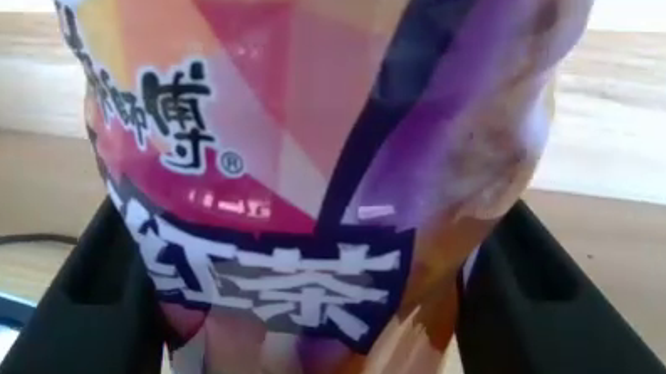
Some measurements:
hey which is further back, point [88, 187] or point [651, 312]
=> point [88, 187]
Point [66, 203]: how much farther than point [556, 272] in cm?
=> 29.1
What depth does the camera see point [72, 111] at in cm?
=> 43.5
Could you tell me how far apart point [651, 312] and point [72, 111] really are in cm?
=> 42.5
